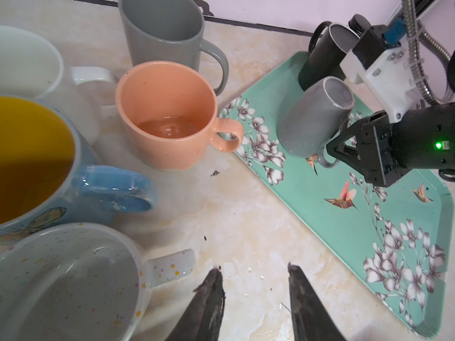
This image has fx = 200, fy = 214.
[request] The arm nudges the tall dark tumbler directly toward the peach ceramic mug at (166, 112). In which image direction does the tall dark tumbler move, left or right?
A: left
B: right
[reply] A
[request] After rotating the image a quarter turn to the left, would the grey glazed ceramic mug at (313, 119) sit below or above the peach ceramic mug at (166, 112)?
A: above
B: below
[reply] A
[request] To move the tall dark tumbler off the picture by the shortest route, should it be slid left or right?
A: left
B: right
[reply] B
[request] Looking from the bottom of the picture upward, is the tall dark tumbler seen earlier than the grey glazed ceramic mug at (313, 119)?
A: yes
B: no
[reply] B
